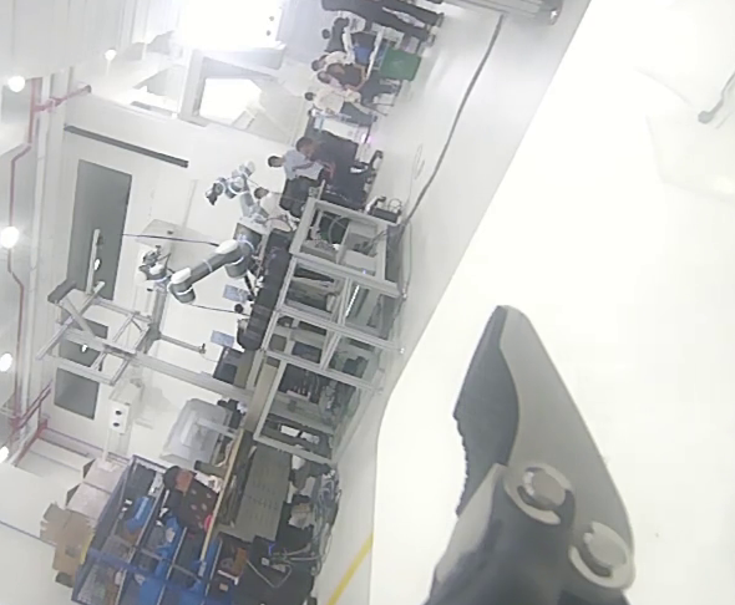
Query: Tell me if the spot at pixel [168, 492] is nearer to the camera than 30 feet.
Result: yes
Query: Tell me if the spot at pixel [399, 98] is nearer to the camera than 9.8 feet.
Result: no
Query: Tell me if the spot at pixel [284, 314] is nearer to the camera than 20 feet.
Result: yes
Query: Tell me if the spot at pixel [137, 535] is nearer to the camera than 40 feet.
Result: yes
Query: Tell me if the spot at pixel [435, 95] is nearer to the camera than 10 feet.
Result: no
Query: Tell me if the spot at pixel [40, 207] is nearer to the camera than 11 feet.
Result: no
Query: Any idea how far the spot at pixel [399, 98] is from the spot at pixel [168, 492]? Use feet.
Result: 14.2
